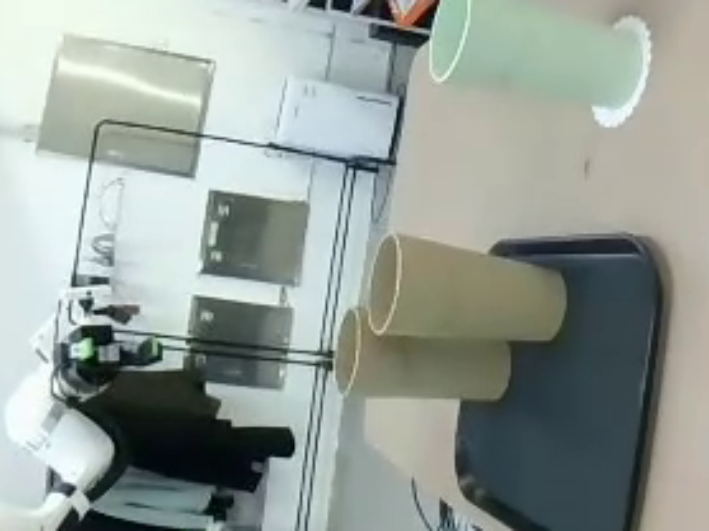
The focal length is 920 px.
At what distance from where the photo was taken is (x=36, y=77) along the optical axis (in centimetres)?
441.5

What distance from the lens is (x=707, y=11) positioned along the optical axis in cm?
62.5

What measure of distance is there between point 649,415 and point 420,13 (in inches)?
131.81

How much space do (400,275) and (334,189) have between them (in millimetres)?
4042

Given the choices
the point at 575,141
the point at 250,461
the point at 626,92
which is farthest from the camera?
the point at 250,461

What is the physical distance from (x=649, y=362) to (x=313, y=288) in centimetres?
411.6

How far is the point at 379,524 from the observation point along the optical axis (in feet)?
13.123

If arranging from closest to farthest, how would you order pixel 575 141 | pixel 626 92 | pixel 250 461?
pixel 626 92 < pixel 575 141 < pixel 250 461

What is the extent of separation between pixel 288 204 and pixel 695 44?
4.105 metres

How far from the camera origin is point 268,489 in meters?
4.644

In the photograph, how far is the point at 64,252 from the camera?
4443 mm

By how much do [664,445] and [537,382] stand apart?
0.695ft

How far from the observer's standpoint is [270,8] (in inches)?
184.78

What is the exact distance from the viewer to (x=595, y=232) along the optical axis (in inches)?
29.48

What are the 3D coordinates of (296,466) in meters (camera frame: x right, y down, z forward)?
(-0.313, 1.043, 4.675)

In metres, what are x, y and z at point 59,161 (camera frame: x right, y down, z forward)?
(-1.497, -0.530, 4.441)

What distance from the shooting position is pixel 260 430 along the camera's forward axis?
448.3 centimetres

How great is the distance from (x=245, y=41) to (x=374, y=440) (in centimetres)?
371.2

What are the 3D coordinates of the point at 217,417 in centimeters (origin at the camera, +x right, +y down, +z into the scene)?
(-66.8, 73.0, 432.7)

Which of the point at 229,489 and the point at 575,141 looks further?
the point at 229,489

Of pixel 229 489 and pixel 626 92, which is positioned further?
pixel 229 489

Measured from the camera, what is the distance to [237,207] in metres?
4.630
